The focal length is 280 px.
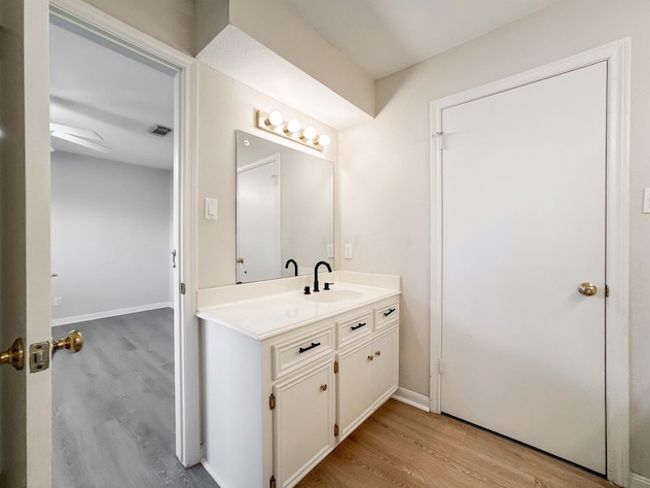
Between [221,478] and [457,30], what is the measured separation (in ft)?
9.09

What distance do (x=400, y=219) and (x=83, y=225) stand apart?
4505 mm

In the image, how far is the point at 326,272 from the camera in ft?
7.52

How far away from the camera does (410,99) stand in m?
1.99

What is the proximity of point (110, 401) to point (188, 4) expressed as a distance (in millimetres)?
2633

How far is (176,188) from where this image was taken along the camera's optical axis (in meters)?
1.47

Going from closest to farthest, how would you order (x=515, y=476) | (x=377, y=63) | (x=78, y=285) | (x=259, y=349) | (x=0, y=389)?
(x=0, y=389) → (x=259, y=349) → (x=515, y=476) → (x=377, y=63) → (x=78, y=285)

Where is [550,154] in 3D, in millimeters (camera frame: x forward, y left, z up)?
(1487, -1214, 478)

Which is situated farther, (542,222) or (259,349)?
(542,222)

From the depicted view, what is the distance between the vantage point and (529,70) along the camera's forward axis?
1548 millimetres

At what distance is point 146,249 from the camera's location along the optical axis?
4.68 metres

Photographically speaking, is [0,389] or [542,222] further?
[542,222]

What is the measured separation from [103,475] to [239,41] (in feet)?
7.47

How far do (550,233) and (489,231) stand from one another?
0.96ft

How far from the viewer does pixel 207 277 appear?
60.0 inches

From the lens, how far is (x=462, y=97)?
5.77 feet

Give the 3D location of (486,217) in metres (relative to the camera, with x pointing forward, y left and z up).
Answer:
(1.68, -0.98, 0.16)

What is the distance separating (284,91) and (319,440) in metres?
2.01

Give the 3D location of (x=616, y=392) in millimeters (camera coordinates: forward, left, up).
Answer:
(1327, -1400, -714)

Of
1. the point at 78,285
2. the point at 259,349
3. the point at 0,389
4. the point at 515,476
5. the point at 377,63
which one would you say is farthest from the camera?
the point at 78,285

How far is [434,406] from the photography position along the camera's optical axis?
74.4 inches

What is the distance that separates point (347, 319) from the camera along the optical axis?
154 centimetres

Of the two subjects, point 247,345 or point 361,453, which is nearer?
point 247,345
